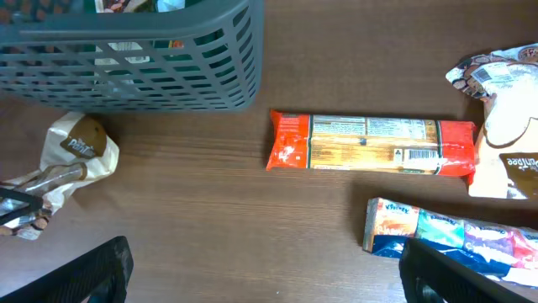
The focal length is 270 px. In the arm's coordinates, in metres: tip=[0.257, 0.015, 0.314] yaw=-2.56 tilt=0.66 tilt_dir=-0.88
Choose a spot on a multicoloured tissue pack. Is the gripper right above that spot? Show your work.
Multicoloured tissue pack: at (493, 247)
Where the gripper would land: (285, 223)
Error right in the picture ≈ 0.247 m
Error up in the picture ≈ -0.025 m
Picture right, in the arm's axes = (cos(yaw), sin(yaw)) = (cos(-2.56), sin(-2.56)) = (-0.836, -0.549)
Picture up, in the arm's axes = (-sin(yaw), cos(yaw)) = (0.549, -0.836)
Move = error right × picture right + error up × picture up = 0.247 × (-0.836, -0.549) + (-0.025) × (0.549, -0.836) = (-0.220, -0.115) m
New position = tip + move = (0.257, 0.015) + (-0.220, -0.115) = (0.037, -0.100) m
Distance to move = √((-0.220)² + (-0.115)²) = 0.248 m
Lined up (within 0.02 m)? 0.248 ≥ 0.02, so no
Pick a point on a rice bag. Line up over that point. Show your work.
Rice bag: at (322, 142)
Where the gripper would land: (285, 223)
Error right in the picture ≈ 0.055 m
Error up in the picture ≈ 0.116 m
Picture right, in the arm's axes = (cos(yaw), sin(yaw)) = (cos(-2.56), sin(-2.56)) = (-0.836, -0.549)
Picture up, in the arm's axes = (-sin(yaw), cos(yaw)) = (0.549, -0.836)
Move = error right × picture right + error up × picture up = 0.055 × (-0.836, -0.549) + 0.116 × (0.549, -0.836) = (0.018, -0.127) m
New position = tip + move = (0.257, 0.015) + (0.018, -0.127) = (0.275, -0.112) m
Distance to move = √(0.018² + (-0.127)²) = 0.128 m
Lined up already (within 0.02 m)? 0.128 ≥ 0.02, so no
